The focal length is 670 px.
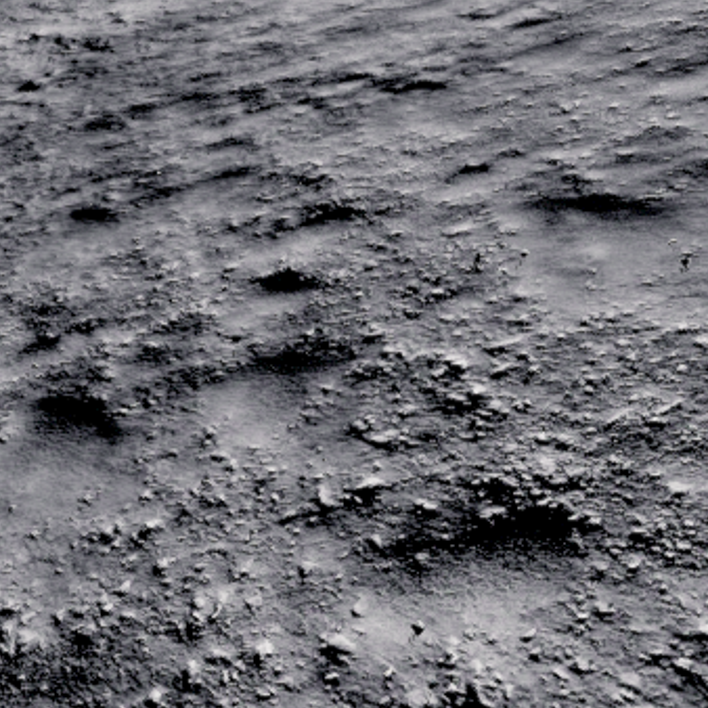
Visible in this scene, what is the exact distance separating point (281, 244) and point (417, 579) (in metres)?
4.01

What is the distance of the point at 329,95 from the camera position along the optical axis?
31.1 feet

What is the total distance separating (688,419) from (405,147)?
477 centimetres

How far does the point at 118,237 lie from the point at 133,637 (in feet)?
17.6

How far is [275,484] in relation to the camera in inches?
149

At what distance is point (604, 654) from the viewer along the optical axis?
7.96 feet

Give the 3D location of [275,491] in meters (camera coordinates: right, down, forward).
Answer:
(-0.44, 0.80, 3.73)

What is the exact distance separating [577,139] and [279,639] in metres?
5.11

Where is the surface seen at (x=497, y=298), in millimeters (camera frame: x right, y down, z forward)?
(974, -333, 4631)

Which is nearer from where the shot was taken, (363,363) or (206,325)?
(363,363)

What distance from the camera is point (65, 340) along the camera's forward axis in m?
6.07

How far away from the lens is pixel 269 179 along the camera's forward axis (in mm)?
7721

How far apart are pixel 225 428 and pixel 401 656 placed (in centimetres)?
212

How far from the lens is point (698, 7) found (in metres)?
7.98

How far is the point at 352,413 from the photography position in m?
4.09

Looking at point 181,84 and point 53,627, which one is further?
point 181,84

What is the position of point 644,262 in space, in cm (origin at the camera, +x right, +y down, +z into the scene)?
(188, -55, 446)

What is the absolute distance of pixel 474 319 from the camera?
451 cm

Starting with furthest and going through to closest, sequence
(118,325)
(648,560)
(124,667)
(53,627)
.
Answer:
(118,325) → (53,627) → (124,667) → (648,560)

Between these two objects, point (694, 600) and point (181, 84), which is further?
point (181, 84)

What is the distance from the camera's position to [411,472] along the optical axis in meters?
3.54

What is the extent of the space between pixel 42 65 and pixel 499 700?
62.6 feet

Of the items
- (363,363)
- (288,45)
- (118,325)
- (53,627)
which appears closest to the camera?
(53,627)
